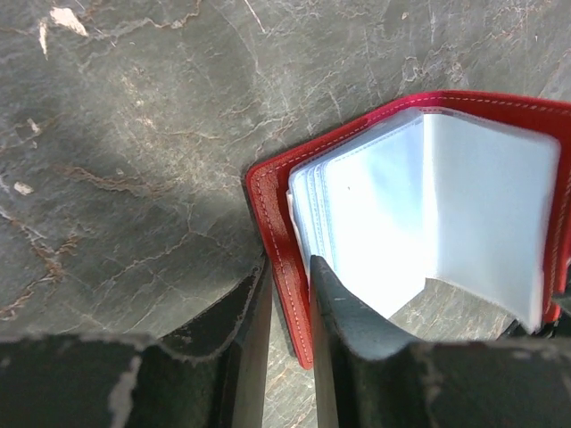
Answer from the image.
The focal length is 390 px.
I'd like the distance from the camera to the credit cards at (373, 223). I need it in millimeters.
165

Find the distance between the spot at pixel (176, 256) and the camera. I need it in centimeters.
12.8

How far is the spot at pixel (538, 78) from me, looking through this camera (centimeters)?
23.7

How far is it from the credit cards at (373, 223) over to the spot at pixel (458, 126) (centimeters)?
5.3

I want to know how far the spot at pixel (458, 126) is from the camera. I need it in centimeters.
15.6

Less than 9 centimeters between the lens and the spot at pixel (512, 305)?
No

